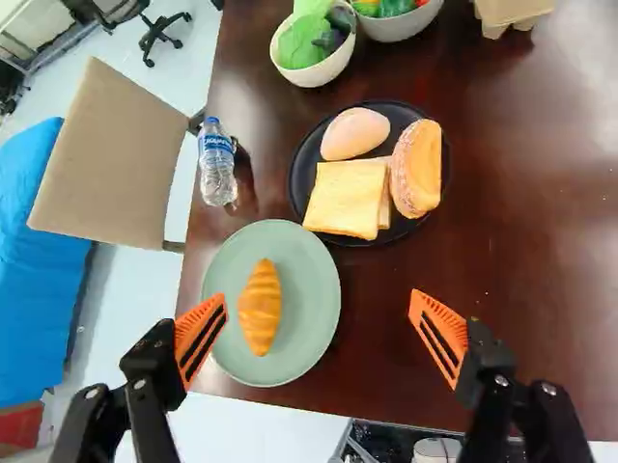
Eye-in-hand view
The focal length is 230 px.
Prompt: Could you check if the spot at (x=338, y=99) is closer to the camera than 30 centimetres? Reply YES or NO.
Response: NO.

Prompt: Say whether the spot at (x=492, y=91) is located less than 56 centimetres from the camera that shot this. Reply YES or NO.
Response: YES.

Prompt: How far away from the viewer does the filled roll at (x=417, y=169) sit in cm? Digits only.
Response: 29.4

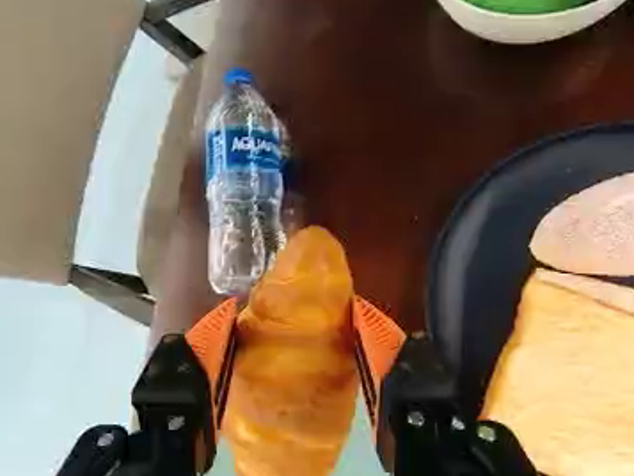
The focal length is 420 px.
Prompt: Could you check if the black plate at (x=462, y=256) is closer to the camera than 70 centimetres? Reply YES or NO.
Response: YES.

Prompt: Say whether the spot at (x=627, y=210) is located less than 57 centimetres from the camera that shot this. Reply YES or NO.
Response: YES.

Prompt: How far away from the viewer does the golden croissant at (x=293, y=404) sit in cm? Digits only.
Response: 15.7

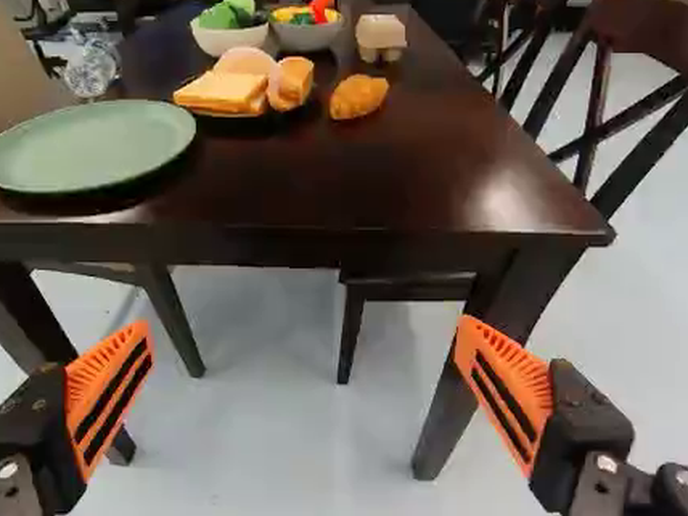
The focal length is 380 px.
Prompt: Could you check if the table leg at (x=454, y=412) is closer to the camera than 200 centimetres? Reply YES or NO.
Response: YES.

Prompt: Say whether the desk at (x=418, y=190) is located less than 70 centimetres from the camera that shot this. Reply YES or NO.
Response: YES.

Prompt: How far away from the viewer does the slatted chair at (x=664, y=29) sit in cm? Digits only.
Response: 58.4

